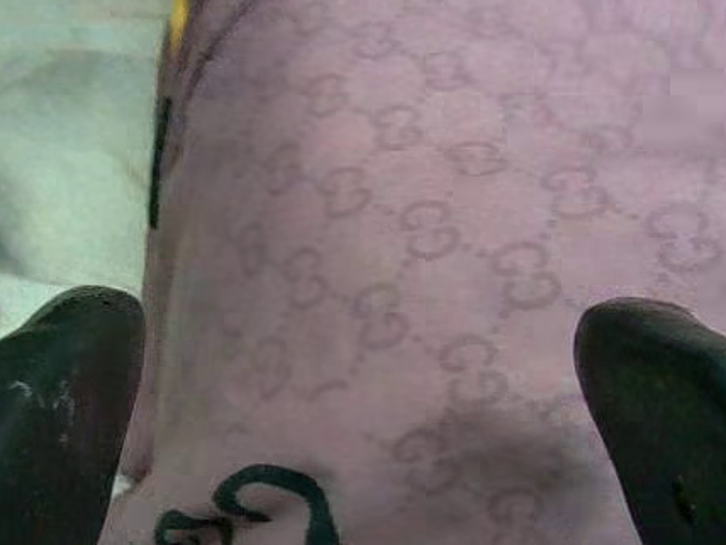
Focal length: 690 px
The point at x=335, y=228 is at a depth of 6.4 inches.
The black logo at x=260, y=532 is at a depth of 6.6 inches.
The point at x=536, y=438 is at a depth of 5.3 inches.
